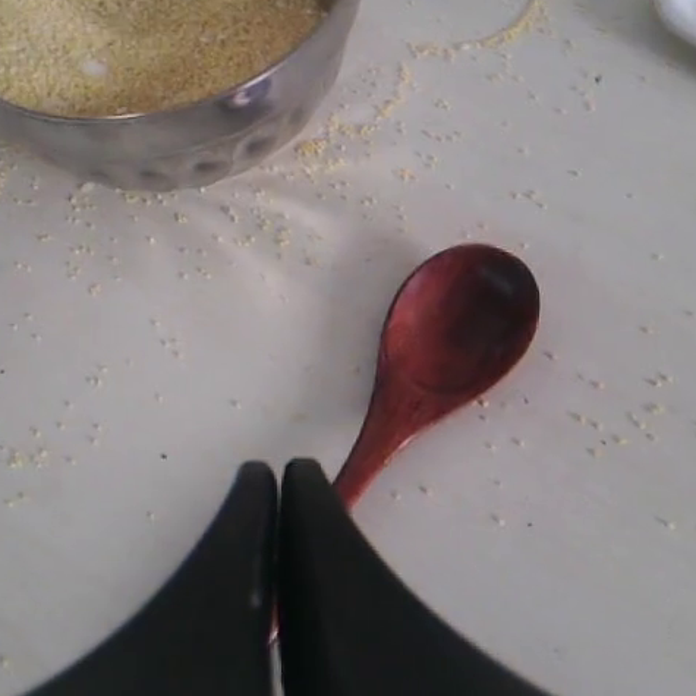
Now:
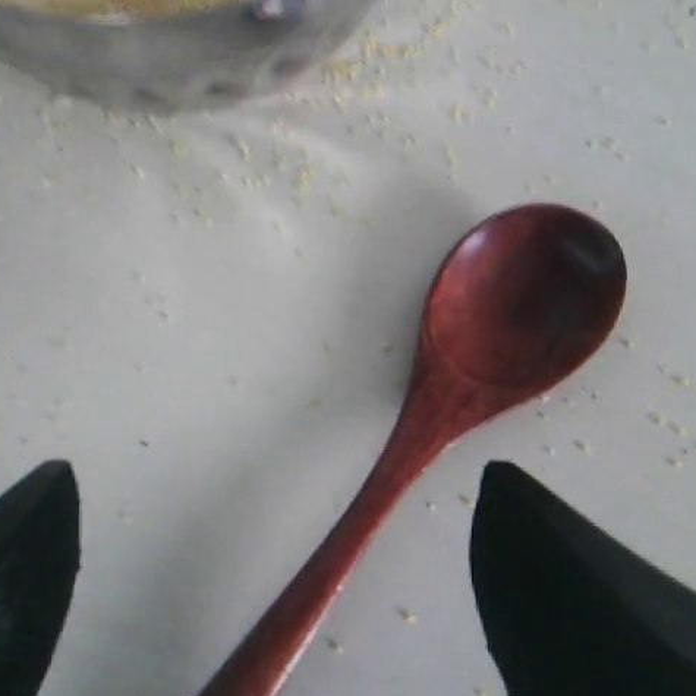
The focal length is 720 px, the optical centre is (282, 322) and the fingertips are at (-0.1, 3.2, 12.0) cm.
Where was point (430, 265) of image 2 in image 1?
[385, 301]
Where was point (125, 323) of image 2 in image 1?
[145, 360]
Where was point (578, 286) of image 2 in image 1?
[500, 311]
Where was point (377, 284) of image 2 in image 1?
[344, 318]
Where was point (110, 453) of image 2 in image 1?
[138, 465]
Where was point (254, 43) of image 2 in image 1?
[228, 127]
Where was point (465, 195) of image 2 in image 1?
[414, 243]
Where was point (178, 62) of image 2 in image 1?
[171, 146]
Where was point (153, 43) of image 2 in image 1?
[150, 132]
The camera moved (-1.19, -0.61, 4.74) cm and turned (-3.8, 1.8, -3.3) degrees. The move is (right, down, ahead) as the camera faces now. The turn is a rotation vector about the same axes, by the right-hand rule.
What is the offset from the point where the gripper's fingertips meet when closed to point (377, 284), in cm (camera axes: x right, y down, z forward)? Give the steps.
Match in image 1: (344, 318)
Lens distortion: small
Corrected for the turn = (344, 318) rotated by (3.8, -1.8, 3.3) degrees = (323, 273)
Disparity in x = 323 - 377 = -54 px
Pixels from centre = 323 - 282 = 41 px
Depth = (focal length × move right - pixels from centre × move ahead) / disparity = (720 × (-1.19) - 41 × 4.74) / (-54) = (-856.8 - 194.34) / (-54) = -1051.14 / (-54) = 19.5 cm
Right of the camera = (x - centre x) × depth / focal length = (377 - 282) × 19.5 / 720 = 2.6 cm
Down from the camera = (y - centre y) × depth / focal length = (284 - 322) × 19.5 / 720 = -1.0 cm
From the fingertips = (right, down, depth) - fingertips = (2.6, -1.0, 19.5) - (-0.1, 3.2, 12.0) = (2.7, -4.2, 7.5) cm
If I closed now, would that point be between the fingertips? no
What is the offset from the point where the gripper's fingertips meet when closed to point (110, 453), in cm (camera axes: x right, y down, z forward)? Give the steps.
Match in image 1: (138, 465)
Lens distortion: small
Corrected for the turn = (138, 465) rotated by (3.8, -1.8, 3.3) degrees = (109, 408)
Disparity in y = 408 - 453 = -45 px
Pixels from centre = 408 - 322 = 86 px
Depth = (focal length × move down - pixels from centre × move ahead) / disparity = (720 × (-0.61) - 86 × 4.74) / (-45) = (-439.2 - 407.64) / (-45) = -846.84 / (-45) = 18.8 cm
Right of the camera = (x - centre x) × depth / focal length = (110 - 282) × 18.8 / 720 = -4.5 cm
Down from the camera = (y - centre y) × depth / focal length = (453 - 322) × 18.8 / 720 = 3.4 cm
From the fingertips = (right, down, depth) - fingertips = (-4.5, 3.4, 18.8) - (-0.1, 3.2, 12.0) = (-4.4, 0.2, 6.8) cm
If I closed now, would that point be between the fingertips? no
